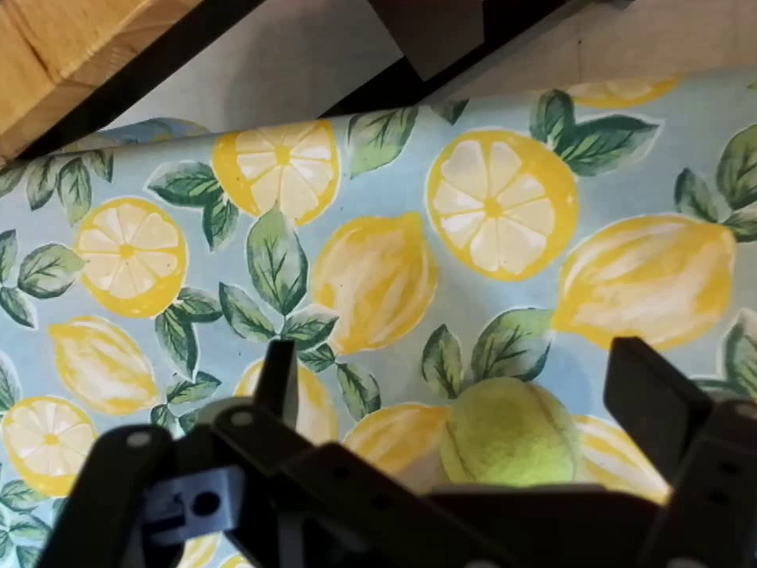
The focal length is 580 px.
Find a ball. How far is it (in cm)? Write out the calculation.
Position in the image: (509, 435)
Opposite edges: (446, 428), (577, 435)
Size in pixels = sqrt((577 - 446)^2 + (435 - 428)^2) = 131 px
Actual size: about 5.9 cm
Distance = focal length * actual size / size in pixels = 580 * 5.9 / 131 = 26.1 cm
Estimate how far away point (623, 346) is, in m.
0.15
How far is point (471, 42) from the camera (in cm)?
77.3
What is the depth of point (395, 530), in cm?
7.8
